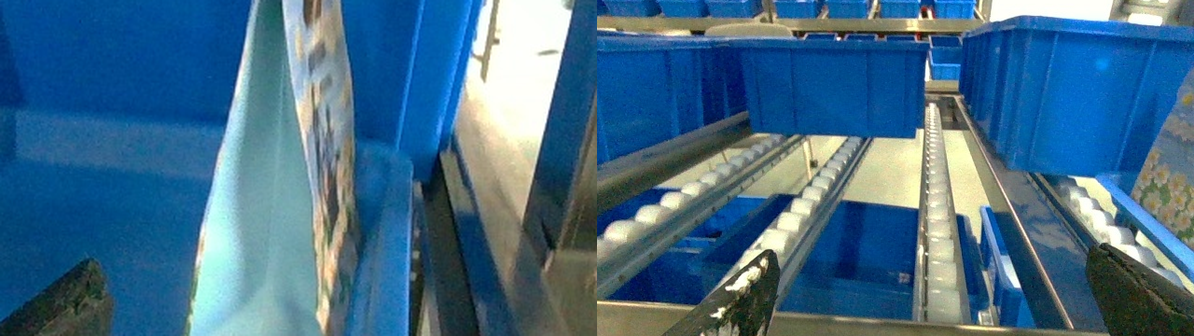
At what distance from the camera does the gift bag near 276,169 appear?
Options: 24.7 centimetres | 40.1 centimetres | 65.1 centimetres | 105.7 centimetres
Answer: 24.7 centimetres
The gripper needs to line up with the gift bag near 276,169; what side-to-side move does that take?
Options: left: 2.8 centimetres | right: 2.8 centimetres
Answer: left: 2.8 centimetres
